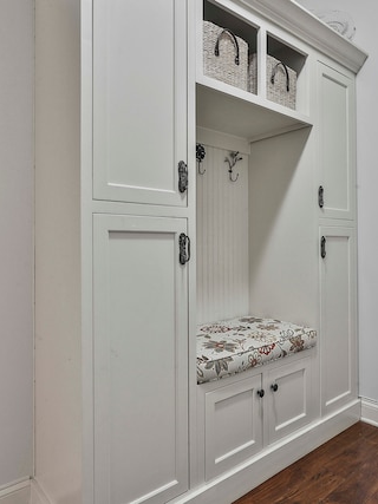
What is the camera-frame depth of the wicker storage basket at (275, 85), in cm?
176.4
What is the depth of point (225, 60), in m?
1.521
